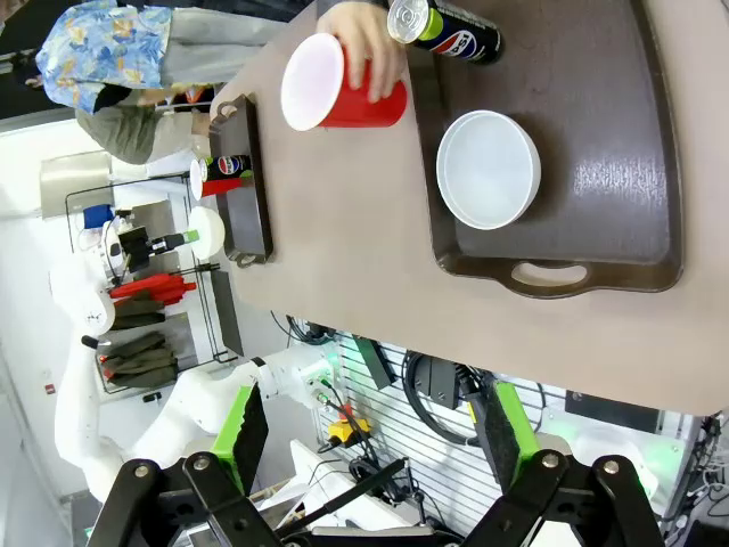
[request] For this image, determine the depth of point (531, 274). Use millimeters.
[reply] 408 millimeters
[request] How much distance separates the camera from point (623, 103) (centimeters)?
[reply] 29.1 centimeters
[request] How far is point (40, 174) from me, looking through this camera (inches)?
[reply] 114.5 inches
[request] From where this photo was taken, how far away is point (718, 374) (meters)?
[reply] 0.268 meters
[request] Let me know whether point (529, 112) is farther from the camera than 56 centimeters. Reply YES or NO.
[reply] NO
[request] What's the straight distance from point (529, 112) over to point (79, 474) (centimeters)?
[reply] 512.6 centimeters
